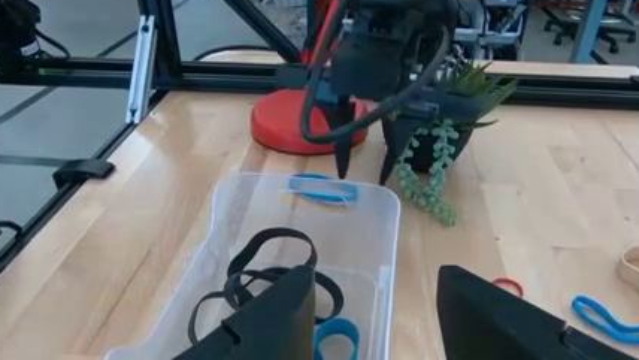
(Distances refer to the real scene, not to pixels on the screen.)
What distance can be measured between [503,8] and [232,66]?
181.6cm

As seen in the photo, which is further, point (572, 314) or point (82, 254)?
point (82, 254)

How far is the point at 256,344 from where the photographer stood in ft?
0.221

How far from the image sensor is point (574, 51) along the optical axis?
2.457 meters

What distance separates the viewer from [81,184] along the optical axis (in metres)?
0.510

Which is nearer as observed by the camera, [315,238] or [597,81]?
[315,238]

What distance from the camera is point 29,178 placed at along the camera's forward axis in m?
2.028

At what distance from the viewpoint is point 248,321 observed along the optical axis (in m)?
0.075

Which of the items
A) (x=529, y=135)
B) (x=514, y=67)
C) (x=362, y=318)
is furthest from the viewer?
(x=514, y=67)

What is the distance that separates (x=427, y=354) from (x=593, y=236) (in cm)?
21.7

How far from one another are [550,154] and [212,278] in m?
0.410

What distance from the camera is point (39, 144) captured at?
7.496 ft

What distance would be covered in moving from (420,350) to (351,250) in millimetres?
114

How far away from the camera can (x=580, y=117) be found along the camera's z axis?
64.4 centimetres

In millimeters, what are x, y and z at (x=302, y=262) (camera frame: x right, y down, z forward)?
(-14, 70, 407)

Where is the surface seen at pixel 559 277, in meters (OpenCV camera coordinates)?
(0.197, 0.080, 0.390)

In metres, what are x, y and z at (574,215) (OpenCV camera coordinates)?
(0.246, 0.035, 0.460)

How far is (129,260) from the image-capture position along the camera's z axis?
410mm

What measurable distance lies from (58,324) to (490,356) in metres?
0.359

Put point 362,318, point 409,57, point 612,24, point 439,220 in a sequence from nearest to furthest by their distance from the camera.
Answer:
point 362,318 < point 409,57 < point 439,220 < point 612,24

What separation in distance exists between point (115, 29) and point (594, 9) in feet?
9.624

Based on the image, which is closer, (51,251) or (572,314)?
(572,314)

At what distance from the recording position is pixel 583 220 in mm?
454
